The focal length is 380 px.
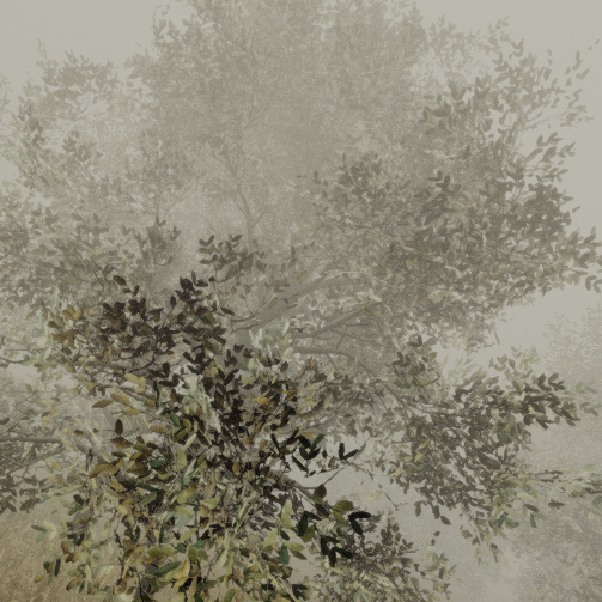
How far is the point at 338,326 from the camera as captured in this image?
8.99 metres

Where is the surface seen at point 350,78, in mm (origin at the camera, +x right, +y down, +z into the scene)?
(981, -4342, 7757)

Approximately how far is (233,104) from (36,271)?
592cm

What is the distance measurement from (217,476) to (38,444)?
768 centimetres

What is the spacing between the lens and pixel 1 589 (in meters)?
6.85

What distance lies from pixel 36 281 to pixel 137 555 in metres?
6.11

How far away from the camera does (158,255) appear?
676 cm

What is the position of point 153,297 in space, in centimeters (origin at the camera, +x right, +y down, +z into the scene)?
(-304, -5, 806)

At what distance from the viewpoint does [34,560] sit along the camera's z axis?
791cm

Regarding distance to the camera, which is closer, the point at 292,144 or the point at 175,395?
the point at 175,395

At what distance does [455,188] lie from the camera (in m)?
5.22

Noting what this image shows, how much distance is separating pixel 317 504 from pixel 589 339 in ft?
55.3

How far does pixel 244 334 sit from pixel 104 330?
529cm

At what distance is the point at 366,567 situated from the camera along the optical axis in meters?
7.18

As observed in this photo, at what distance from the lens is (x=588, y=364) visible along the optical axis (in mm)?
16128

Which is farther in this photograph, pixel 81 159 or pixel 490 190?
pixel 81 159

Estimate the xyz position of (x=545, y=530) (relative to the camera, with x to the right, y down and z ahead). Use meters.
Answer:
(10.92, 10.28, 16.23)

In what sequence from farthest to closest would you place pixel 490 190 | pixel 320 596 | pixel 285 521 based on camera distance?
pixel 320 596 → pixel 490 190 → pixel 285 521

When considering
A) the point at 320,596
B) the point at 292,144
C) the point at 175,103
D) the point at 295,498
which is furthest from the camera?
the point at 292,144

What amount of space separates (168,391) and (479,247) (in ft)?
15.7

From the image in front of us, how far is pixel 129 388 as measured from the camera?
5.29m

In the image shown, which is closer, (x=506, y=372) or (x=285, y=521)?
(x=285, y=521)

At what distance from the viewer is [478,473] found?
6.53 m
